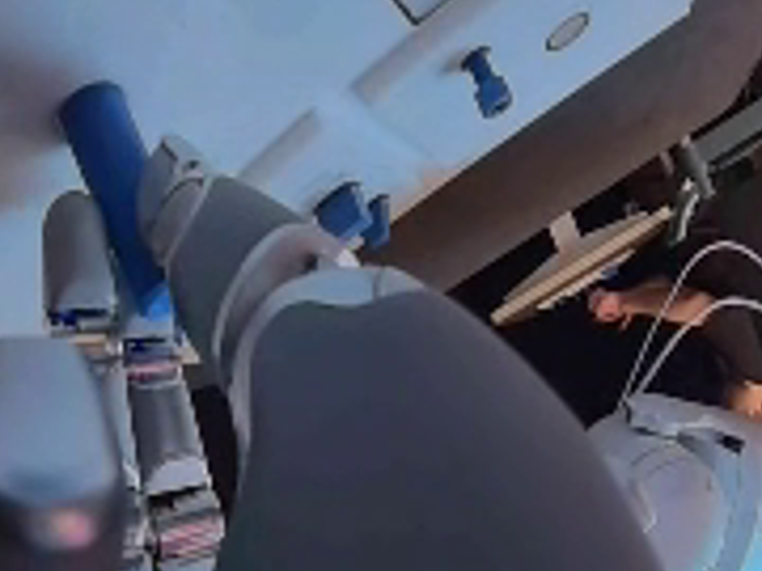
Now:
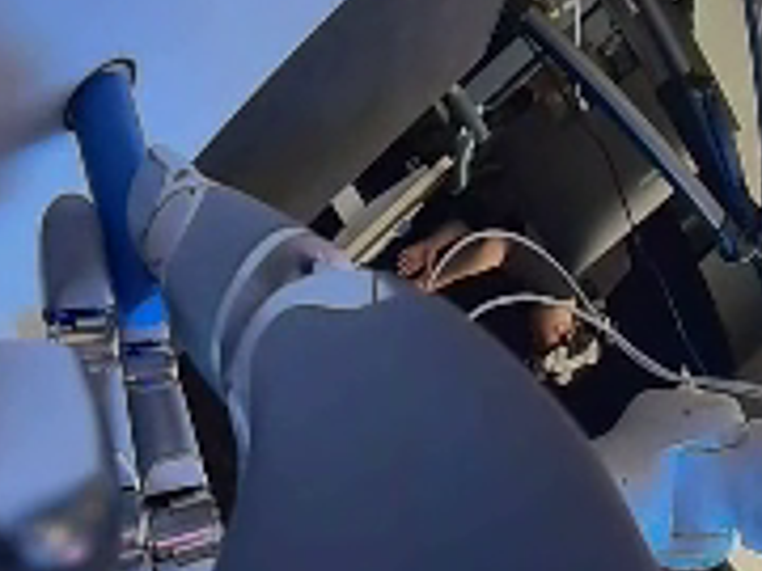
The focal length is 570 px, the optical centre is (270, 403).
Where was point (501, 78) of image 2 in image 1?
[735, 138]
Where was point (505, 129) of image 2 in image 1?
[725, 194]
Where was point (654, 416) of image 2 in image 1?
out of view
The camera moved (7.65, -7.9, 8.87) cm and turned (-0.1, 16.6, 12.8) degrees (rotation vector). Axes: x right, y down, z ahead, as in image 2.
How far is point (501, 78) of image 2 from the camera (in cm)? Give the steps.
Same point in image 1: (735, 138)
Lens distortion: too large to triangulate
Depth by eye ~ 113.9 cm
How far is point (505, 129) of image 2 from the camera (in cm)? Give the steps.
Same point in image 1: (725, 194)
Lens distortion: too large to triangulate
Depth by eye ~ 140.3 cm
